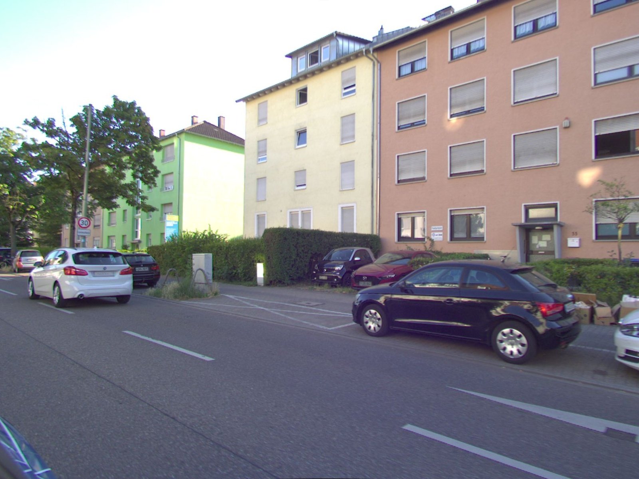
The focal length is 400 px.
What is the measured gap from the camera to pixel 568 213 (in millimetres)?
15405

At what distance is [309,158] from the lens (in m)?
25.2

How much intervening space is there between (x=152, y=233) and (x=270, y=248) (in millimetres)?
27638

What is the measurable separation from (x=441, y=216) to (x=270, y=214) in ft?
41.4

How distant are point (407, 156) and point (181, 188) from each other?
74.3 feet

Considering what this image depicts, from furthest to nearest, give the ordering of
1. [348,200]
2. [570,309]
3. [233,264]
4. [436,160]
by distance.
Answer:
[348,200] → [436,160] → [233,264] → [570,309]

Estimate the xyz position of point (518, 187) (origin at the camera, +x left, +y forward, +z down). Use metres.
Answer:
(-8.39, 16.66, -2.13)

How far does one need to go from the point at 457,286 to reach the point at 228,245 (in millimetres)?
13196

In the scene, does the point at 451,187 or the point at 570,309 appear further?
the point at 451,187

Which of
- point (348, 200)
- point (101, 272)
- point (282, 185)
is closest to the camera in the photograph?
point (101, 272)

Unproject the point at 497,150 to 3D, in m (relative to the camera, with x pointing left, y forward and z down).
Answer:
(-7.81, 17.32, -3.81)

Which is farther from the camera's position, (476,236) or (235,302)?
(476,236)

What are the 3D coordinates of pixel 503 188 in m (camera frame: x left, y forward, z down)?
(-7.96, 17.07, -2.15)

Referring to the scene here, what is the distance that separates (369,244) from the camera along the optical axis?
20.0m

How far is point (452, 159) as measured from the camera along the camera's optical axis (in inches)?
742

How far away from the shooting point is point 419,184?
1988 cm

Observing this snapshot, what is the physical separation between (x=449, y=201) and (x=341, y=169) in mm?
7099

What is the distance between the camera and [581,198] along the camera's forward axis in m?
15.1

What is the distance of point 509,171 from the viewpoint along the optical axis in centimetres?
1694

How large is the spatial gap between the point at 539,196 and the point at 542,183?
518 mm

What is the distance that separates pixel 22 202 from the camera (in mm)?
29733

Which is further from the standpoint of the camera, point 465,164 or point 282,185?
point 282,185

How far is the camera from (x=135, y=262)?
1065cm
